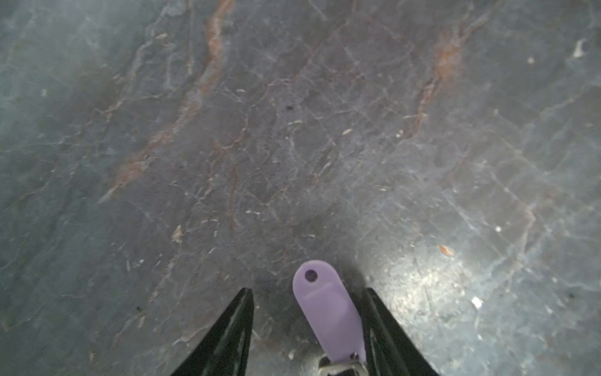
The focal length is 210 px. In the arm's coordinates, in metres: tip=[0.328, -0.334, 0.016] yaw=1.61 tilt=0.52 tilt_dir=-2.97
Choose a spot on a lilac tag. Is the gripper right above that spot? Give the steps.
Lilac tag: pixel (326, 312)
Spot straight below the gripper: (302, 303)
Offset right in the picture: about 0.011 m
Offset up in the picture: about -0.003 m
Picture right, in the arm's axes = (cos(yaw), sin(yaw)) = (cos(1.61), sin(1.61)) = (-0.039, 0.999)
Picture up, in the arm's axes = (-sin(yaw), cos(yaw)) = (-0.999, -0.039)
Move = offset right * picture right + offset up * picture up = 0.011 * (-0.039, 0.999) + (-0.003) * (-0.999, -0.039) = (0.003, 0.011) m
New position = tip + move = (0.328, -0.334) + (0.003, 0.011) = (0.331, -0.323) m
Length of the move = sqrt(0.003^2 + 0.011^2) = 0.011 m
Lined up (within 0.02 m)? 0.011 < 0.02, so yes
